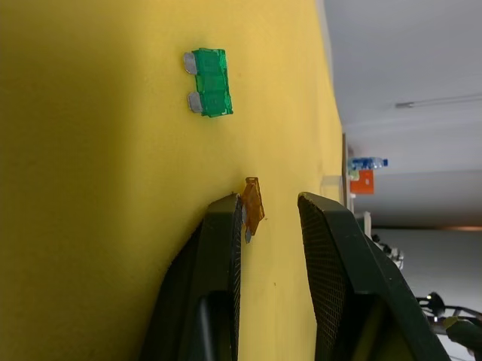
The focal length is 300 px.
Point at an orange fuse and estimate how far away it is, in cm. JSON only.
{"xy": [253, 206], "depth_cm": 10.7}
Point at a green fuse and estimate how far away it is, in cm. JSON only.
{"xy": [208, 82], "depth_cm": 9.1}
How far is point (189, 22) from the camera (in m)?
0.090
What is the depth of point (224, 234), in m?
0.069
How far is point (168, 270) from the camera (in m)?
0.069
